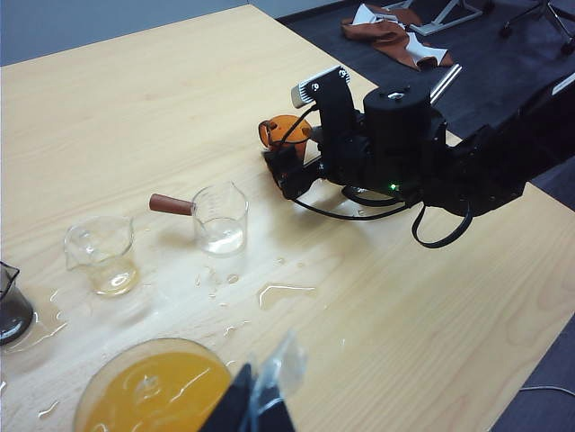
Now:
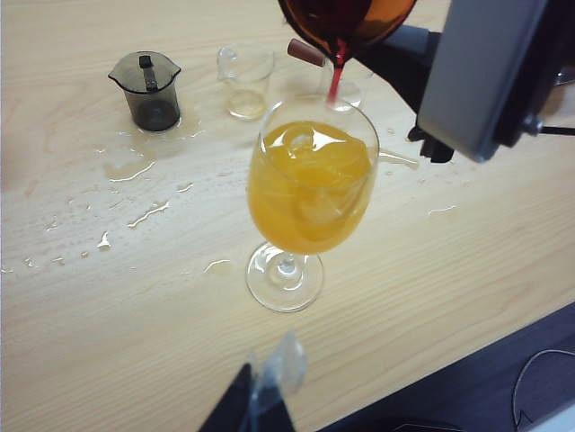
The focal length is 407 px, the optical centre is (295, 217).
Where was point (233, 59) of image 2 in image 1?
[85, 236]
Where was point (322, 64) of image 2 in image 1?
[190, 212]
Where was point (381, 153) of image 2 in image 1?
[275, 288]
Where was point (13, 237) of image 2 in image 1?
out of view
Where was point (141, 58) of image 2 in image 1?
out of view
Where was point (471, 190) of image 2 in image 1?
[377, 303]
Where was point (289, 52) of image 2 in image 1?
[152, 208]
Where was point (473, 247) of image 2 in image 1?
[398, 370]
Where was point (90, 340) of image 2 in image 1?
out of view
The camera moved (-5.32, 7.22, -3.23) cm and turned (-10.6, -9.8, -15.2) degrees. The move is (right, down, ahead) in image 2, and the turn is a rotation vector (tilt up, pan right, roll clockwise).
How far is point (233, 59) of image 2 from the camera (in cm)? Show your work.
Same point in image 1: (85, 236)
Lens distortion: small
Corrected for the turn = (85, 236) rotated by (10.6, 9.8, 15.2) degrees = (175, 118)
Shift in y = 118 − 59 = 59 px
Pixels from centre = 118 − 217 = -99 px
Depth = (focal length × move down − pixels from centre × move ahead) ÷ shift = (407 × 7.22 − (-99) × (-3.23)) ÷ 59 = (2938.54 − 319.77) ÷ 59 = 2618.77 ÷ 59 = 44.4 cm
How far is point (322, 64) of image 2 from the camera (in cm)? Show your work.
Same point in image 1: (190, 212)
Lens distortion: small
Corrected for the turn = (190, 212) rotated by (10.6, 9.8, 15.2) degrees = (274, 119)
Shift in y = 119 − 64 = 55 px
Pixels from centre = 119 − 217 = -98 px
Depth = (focal length × move down − pixels from centre × move ahead) ÷ shift = (407 × 7.22 − (-98) × (-3.23)) ÷ 55 = (2938.54 − 316.54) ÷ 55 = 2622 ÷ 55 = 47.7 cm
